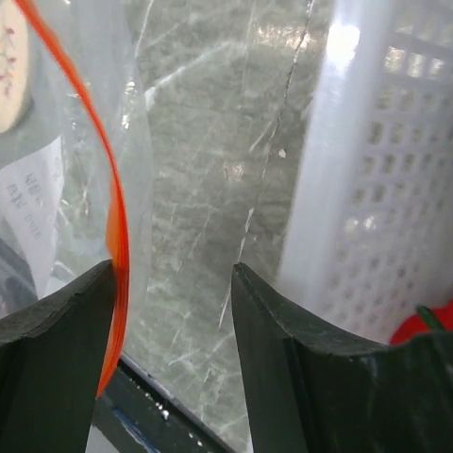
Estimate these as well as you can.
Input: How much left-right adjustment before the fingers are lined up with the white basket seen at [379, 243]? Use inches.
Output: right: 3.2
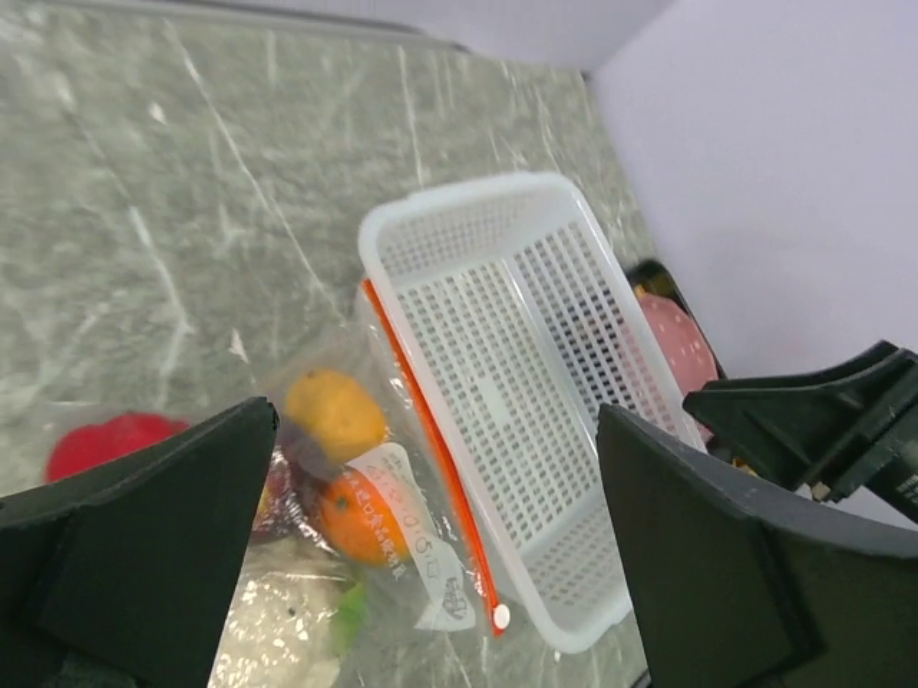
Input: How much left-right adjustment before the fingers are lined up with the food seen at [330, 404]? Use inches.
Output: left: 3.1
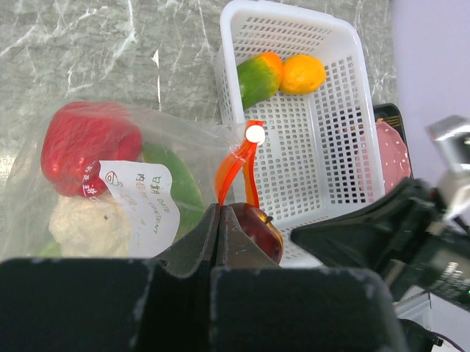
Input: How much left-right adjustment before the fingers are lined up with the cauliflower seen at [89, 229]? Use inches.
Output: left: 5.3
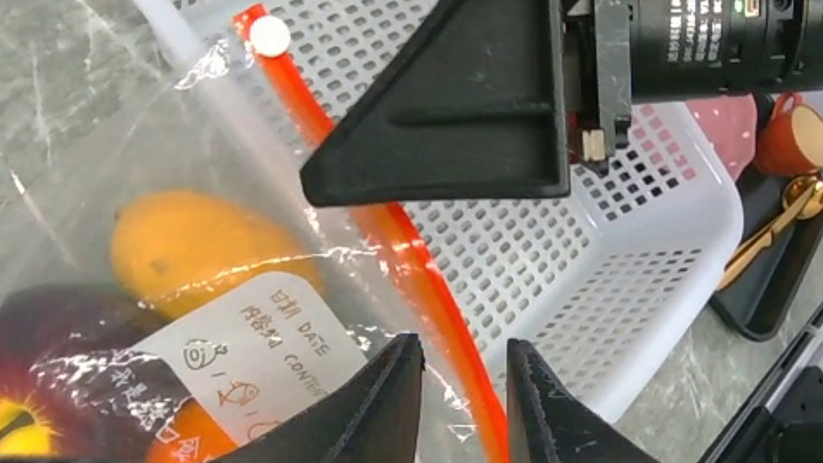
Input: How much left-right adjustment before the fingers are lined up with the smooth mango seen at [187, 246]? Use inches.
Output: left: 4.3
